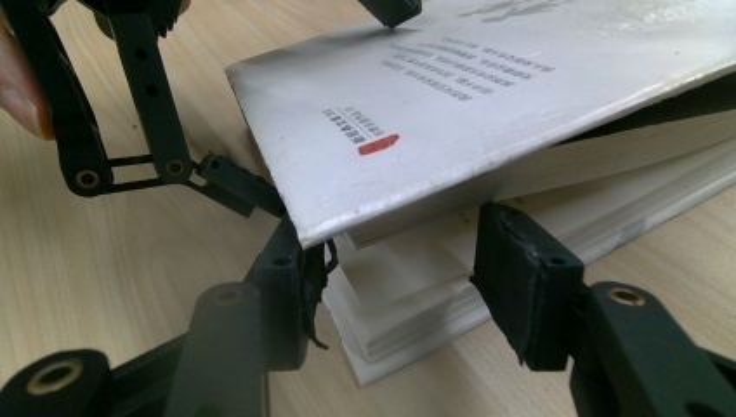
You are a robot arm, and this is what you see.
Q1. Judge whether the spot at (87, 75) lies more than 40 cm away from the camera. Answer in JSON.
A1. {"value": false}

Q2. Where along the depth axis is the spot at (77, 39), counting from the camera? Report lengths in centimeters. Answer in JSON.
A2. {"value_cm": 27.0}

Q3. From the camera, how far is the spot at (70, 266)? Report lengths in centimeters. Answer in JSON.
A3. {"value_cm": 16.1}

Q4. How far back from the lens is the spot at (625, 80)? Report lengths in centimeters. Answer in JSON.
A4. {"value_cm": 8.3}

